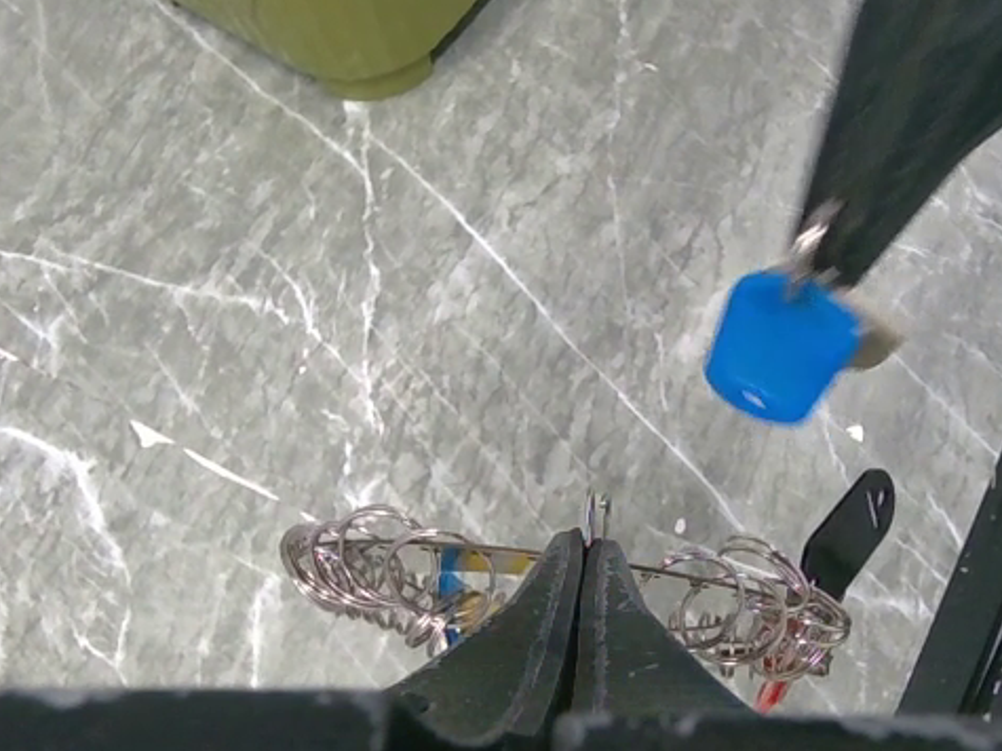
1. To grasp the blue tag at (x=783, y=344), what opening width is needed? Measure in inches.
0.8 in
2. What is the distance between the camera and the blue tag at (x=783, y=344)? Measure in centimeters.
13.0 cm
